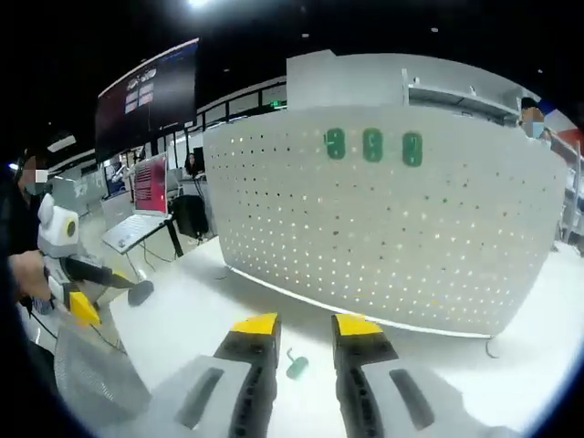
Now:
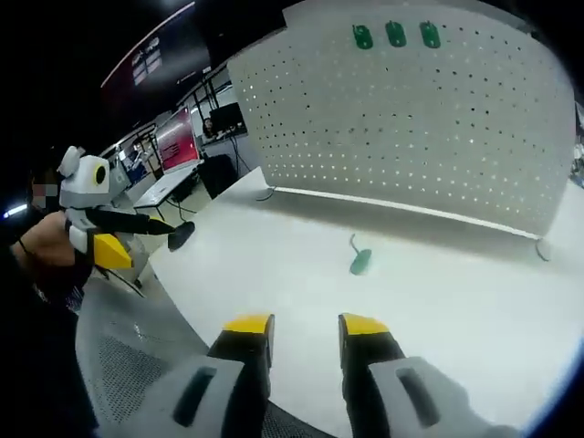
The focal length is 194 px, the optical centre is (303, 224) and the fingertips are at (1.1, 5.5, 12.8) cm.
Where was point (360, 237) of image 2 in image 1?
[298, 346]
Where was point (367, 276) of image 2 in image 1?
[301, 381]
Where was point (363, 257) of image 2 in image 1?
[298, 365]
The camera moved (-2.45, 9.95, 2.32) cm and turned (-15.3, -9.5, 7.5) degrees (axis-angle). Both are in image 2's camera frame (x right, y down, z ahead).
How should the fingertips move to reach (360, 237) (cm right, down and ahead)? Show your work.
Match in image 1: (298, 346)
Lens distortion: too large to triangulate
Estimated depth ~ 31.5 cm
Right of the camera ~ 9.5 cm
Down from the camera ~ 2.2 cm
From the fingertips = (right, down, depth) - fingertips = (9.5, 2.2, 31.5) - (1.1, 5.5, 12.8) = (8.4, -3.3, 18.7) cm
Between the fingers? no
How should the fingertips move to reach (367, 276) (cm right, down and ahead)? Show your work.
Match in image 1: (301, 381)
Lens distortion: too large to triangulate
Estimated depth ~ 25.3 cm
Right of the camera ~ 8.9 cm
Down from the camera ~ 7.2 cm
From the fingertips = (right, down, depth) - fingertips = (8.9, 7.2, 25.3) - (1.1, 5.5, 12.8) = (7.8, 1.7, 12.5) cm
Between the fingers? no
